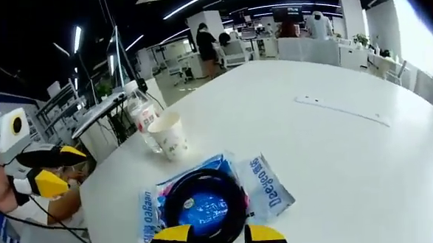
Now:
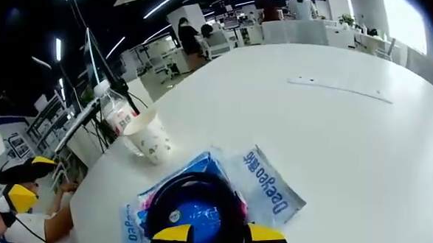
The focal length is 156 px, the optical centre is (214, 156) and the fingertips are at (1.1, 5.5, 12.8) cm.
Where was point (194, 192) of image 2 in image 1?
[207, 185]
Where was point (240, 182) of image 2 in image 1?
[245, 180]
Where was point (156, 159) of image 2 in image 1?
[173, 156]
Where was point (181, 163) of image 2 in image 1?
[195, 162]
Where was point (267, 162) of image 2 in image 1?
[268, 167]
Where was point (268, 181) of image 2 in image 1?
[267, 181]
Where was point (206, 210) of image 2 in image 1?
[215, 200]
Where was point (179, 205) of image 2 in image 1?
[194, 194]
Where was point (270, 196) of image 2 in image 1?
[268, 193]
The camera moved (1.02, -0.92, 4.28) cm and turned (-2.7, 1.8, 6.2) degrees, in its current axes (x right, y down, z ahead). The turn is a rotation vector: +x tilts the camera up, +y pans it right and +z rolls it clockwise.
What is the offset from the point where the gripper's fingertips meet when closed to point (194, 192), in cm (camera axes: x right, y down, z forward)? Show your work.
Same point in image 1: (207, 185)
Lens distortion: small
Corrected for the turn = (207, 185) rotated by (2.7, -1.8, -6.2) degrees = (205, 178)
Shift in y = 178 − 192 = -14 px
Pixels from centre = 178 − 156 = 22 px
Depth = (focal length × move down − pixels from centre × move ahead) / shift = (156 × (-0.92) − 22 × 4.28) / (-14) = (-143.52 − 94.16) / (-14) = -237.68 / (-14) = 17.0 cm
Right of the camera ≈ -2.3 cm
Down from the camera ≈ 4.1 cm
Offset = (right, down, depth) − fingertips = (-2.3, 4.1, 17.0) − (1.1, 5.5, 12.8) = (-3.4, -1.4, 4.2) cm
Would closing now pinch that exact spot? no
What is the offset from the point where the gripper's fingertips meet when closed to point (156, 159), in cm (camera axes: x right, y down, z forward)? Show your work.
Same point in image 1: (173, 156)
Lens distortion: too large to triangulate
Estimated depth ≈ 25.6 cm
Right of the camera ≈ -10.1 cm
Down from the camera ≈ 0.5 cm
Offset = (right, down, depth) − fingertips = (-10.1, 0.5, 25.6) − (1.1, 5.5, 12.8) = (-11.2, -5.0, 12.8) cm
Would closing now pinch that exact spot? no
